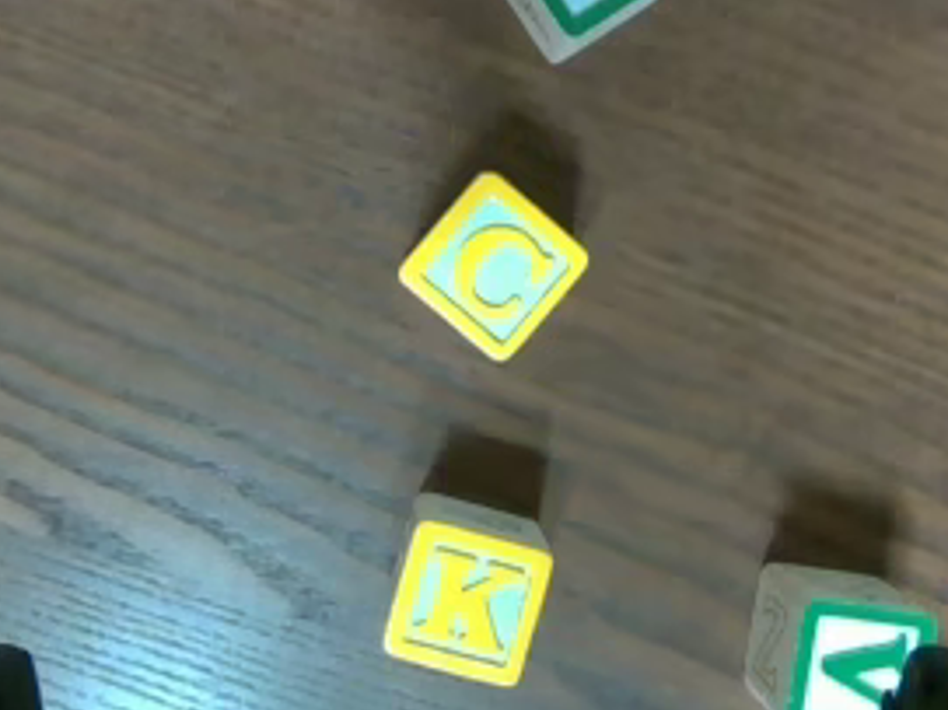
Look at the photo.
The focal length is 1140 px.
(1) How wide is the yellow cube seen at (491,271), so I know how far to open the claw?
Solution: Probably around 0.029 meters.
